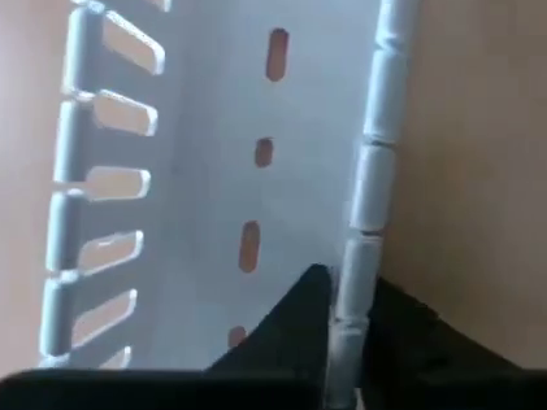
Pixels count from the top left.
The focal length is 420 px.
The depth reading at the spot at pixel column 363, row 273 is seventy-eight millimetres.
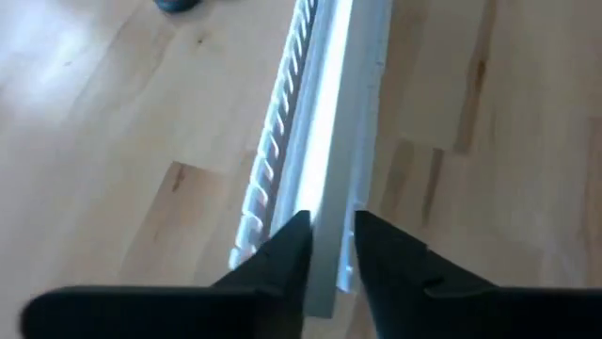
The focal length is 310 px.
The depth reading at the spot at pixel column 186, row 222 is one hundred eighty-two millimetres.
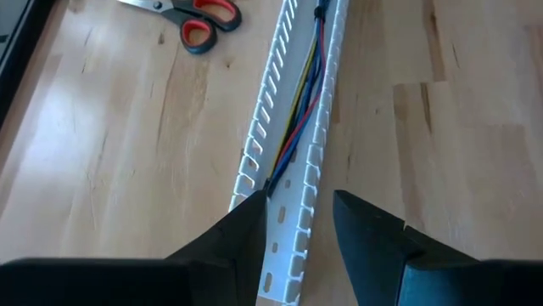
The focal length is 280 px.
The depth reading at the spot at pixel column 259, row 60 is two hundred seventy-eight millimetres.
